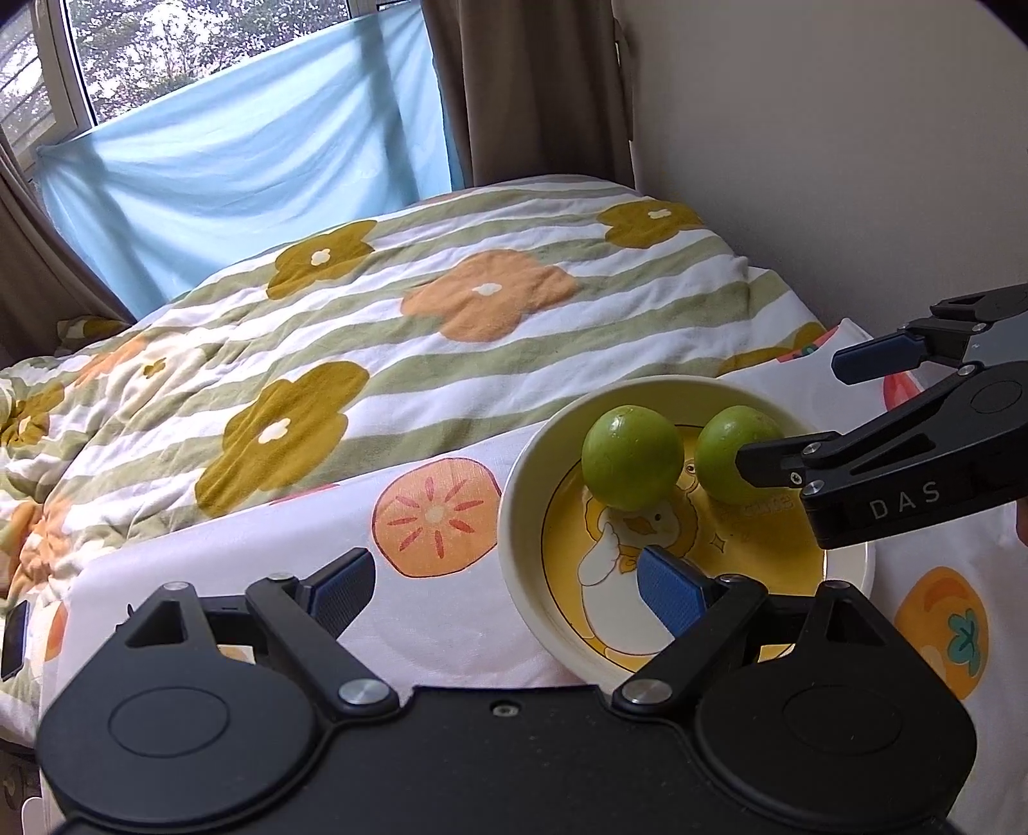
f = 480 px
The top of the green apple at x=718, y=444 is 5.1 centimeters above the work surface.
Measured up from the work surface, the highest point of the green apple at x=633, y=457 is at 5.4 centimeters.
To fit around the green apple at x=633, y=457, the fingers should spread 5.3 centimeters.
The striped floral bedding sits 72.6 centimeters from the camera.
